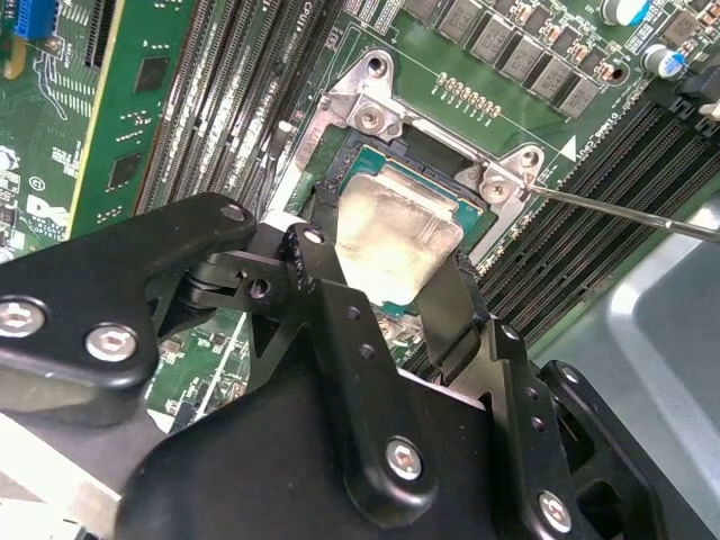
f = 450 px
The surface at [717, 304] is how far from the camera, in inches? The z-distance from the camera to the surface at [717, 304] is 5.4 inches.
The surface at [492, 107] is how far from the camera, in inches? The z-distance from the camera to the surface at [492, 107] is 5.2 inches.
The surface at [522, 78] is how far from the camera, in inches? The z-distance from the camera to the surface at [522, 78] is 4.9 inches.
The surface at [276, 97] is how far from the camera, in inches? The z-distance from the camera to the surface at [276, 97] is 5.2 inches.
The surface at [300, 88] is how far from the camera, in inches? The z-distance from the camera to the surface at [300, 88] is 5.1 inches.
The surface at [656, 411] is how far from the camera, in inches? The z-distance from the camera to the surface at [656, 411] is 5.4 inches.
